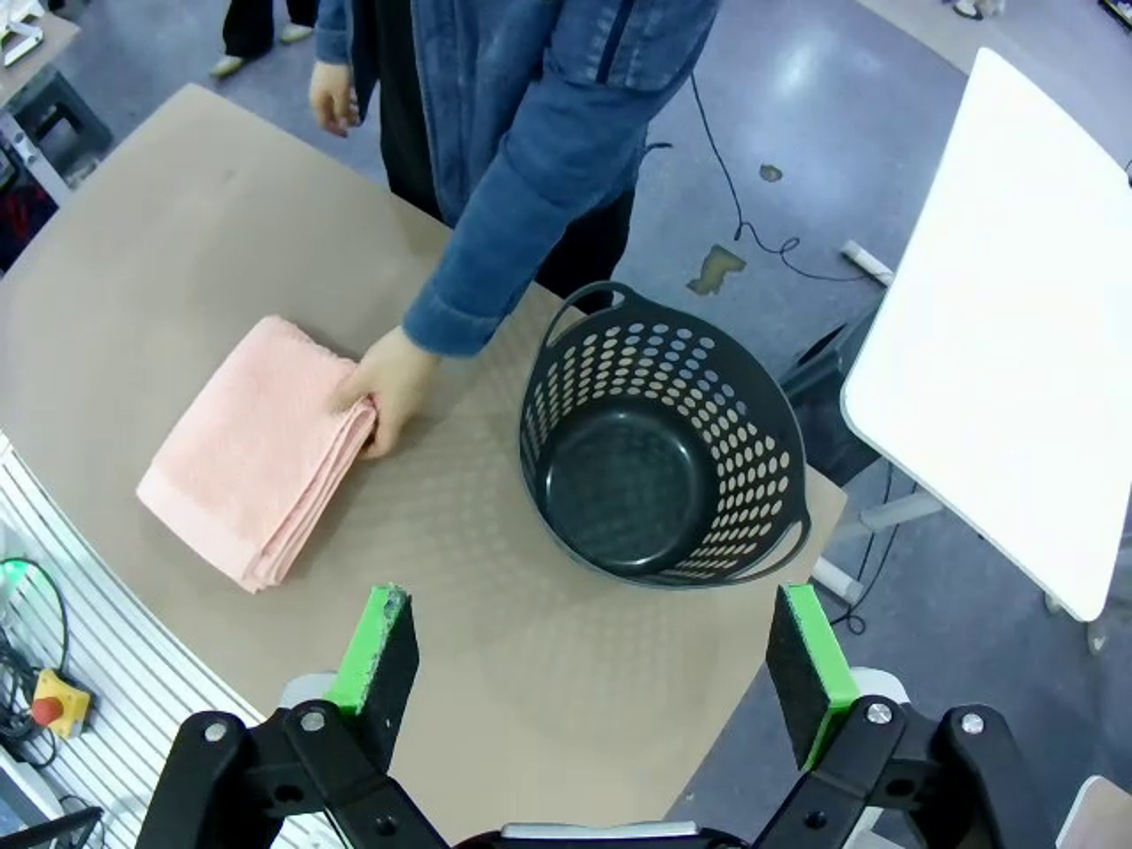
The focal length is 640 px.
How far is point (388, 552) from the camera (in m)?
0.669
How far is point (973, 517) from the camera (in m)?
0.765
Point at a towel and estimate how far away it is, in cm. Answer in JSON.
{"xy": [241, 481], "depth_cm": 61.5}
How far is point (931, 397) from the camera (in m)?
0.806
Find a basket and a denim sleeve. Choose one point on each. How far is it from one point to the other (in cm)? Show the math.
Basket: at (662, 455), depth ≈ 72.8 cm
Denim sleeve: at (584, 115), depth ≈ 47.4 cm
Difference in the image plane ≈ 29.6 cm
Depth difference = 72.8 − 47.4 = 25.4 cm
Distance = √(difference in the image plane² + depth difference²) = √(29.6² + 25.4²) = 39.0 cm
